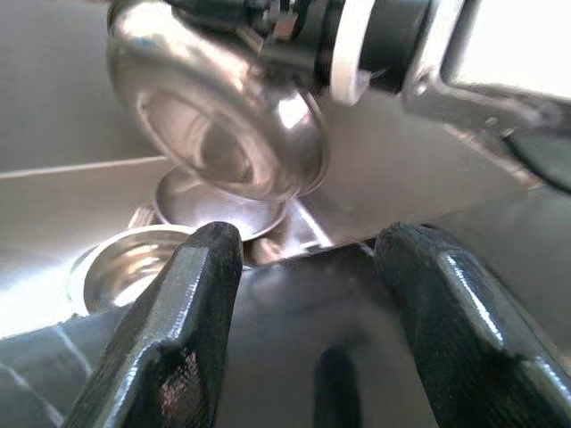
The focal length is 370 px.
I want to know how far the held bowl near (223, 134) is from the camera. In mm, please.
217 mm.
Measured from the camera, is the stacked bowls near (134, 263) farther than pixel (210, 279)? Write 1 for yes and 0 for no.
1
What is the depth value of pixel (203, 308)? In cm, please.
6.3 cm.
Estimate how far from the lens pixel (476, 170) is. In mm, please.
292 mm.
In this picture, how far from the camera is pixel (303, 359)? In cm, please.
11.0 cm.
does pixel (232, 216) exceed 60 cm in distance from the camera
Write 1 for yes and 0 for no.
0
